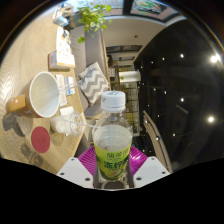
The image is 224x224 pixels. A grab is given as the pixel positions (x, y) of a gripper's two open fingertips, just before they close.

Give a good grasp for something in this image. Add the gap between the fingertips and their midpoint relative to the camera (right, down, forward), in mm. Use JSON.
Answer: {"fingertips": [[82, 121], [83, 129]], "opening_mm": 27, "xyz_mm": [-94, 45, 265]}

